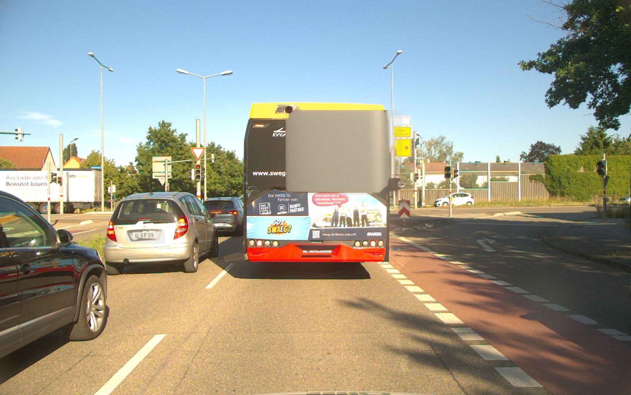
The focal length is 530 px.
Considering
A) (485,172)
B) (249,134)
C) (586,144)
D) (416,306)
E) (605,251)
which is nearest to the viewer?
(416,306)

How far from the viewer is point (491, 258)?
13.2m

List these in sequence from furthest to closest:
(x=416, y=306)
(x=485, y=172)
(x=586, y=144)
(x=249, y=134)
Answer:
(x=586, y=144) > (x=485, y=172) > (x=249, y=134) > (x=416, y=306)

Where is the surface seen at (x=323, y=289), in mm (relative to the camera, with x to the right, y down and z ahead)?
(53, 1489, 8741)

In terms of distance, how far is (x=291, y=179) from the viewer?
9.04 meters

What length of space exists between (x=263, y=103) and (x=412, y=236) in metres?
11.9

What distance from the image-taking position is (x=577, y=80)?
573 inches

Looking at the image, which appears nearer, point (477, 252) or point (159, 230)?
point (159, 230)

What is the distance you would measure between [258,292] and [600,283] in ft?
20.5

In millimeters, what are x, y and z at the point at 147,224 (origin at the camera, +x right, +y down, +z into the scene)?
(-3349, 553, 10274)

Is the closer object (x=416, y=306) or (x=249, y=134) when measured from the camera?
(x=416, y=306)

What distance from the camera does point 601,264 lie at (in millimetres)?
12181

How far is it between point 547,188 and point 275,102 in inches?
2534

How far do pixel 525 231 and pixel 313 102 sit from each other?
1571 cm

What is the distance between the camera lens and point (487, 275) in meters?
10.4

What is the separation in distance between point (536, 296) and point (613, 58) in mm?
7226

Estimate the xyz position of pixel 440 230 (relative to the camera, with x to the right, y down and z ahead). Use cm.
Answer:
(520, 148, 2306)

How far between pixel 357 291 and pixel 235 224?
37.4ft

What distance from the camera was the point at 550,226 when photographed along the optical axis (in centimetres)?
2422

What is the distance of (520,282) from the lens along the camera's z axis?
954 centimetres

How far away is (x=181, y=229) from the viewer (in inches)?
410

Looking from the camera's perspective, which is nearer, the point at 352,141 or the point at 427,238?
the point at 352,141

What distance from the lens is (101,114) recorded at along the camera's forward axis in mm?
44179
